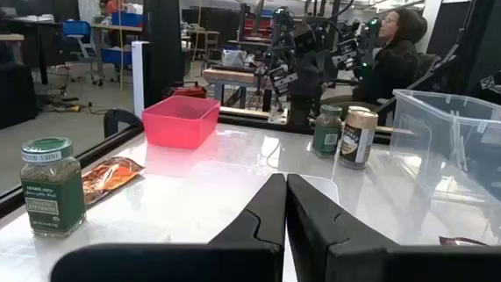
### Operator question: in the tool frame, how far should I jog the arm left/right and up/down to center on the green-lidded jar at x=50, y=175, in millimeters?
234 mm to the left, 83 mm down

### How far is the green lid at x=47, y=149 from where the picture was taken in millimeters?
291 mm

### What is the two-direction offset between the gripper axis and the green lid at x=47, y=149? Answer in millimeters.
232 mm to the left, 55 mm down

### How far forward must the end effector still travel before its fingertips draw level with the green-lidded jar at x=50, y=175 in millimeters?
169 mm

